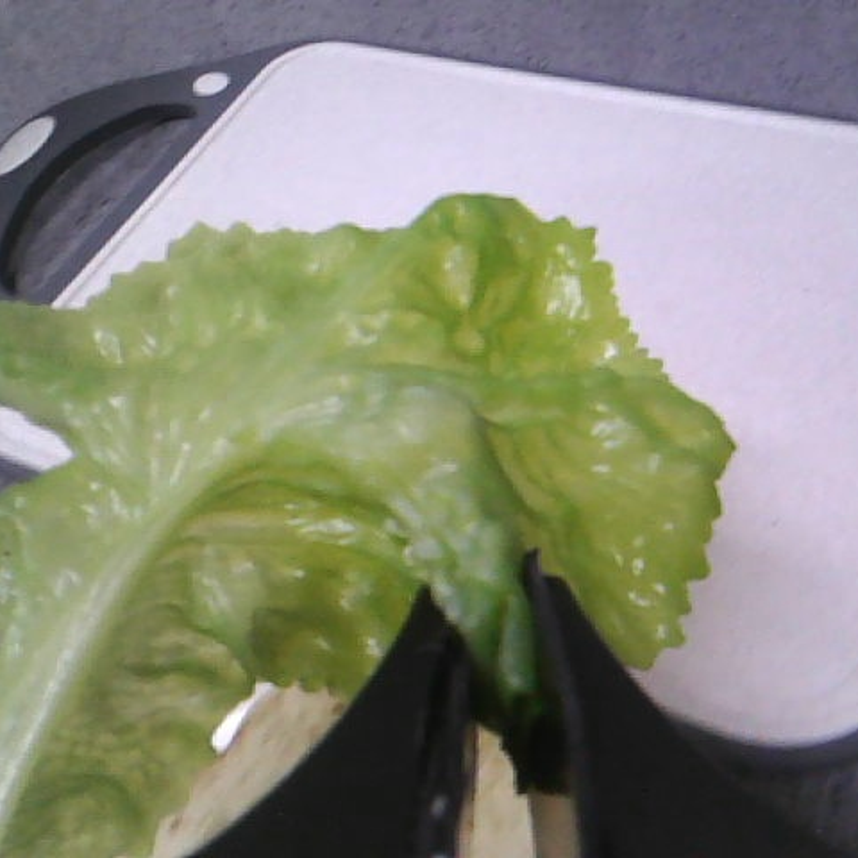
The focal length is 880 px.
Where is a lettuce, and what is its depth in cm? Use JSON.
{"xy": [324, 424], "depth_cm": 12.2}
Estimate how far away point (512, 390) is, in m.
0.139
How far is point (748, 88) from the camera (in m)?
0.361
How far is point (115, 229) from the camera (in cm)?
34.9
